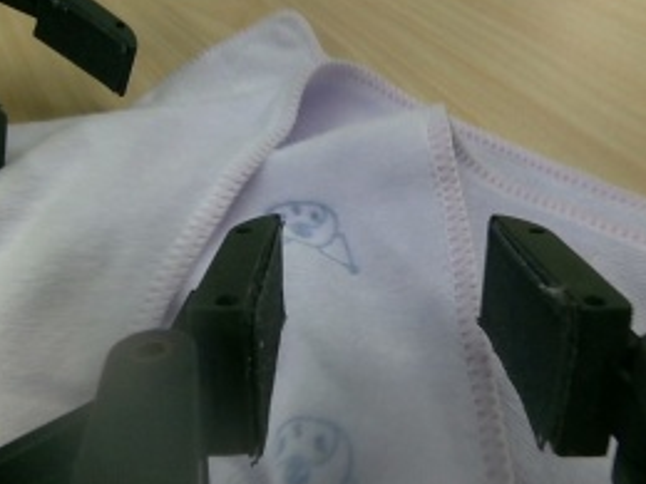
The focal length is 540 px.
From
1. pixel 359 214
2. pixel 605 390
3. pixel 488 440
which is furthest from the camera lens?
pixel 359 214

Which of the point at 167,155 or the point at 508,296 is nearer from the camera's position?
the point at 508,296

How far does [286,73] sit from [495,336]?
0.160 meters

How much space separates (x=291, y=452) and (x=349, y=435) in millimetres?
15

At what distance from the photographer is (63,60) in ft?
0.921

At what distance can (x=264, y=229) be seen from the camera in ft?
0.310

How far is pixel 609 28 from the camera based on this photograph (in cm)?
20.1

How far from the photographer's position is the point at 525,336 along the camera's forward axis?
3.26 inches

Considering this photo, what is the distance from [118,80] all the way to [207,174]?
0.062m

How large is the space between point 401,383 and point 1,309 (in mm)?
121

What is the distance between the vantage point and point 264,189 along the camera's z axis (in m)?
0.187

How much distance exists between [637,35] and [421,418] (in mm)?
164

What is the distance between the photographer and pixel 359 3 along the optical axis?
0.813ft

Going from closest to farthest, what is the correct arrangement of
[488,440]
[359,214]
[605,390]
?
[605,390] < [488,440] < [359,214]

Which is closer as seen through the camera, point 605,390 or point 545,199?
point 605,390

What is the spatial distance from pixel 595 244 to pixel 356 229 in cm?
7.0

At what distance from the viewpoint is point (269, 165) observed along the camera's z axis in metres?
0.191

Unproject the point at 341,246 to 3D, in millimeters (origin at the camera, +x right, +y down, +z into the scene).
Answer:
(6, 1, 170)

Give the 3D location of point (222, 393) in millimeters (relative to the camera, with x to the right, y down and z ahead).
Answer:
(-13, 20, 73)

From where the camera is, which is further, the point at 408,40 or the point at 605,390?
the point at 408,40

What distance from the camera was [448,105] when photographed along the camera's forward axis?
19.8 centimetres

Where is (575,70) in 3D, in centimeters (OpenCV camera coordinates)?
(9.3, -6.3, 19.3)

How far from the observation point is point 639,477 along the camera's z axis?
0.215ft
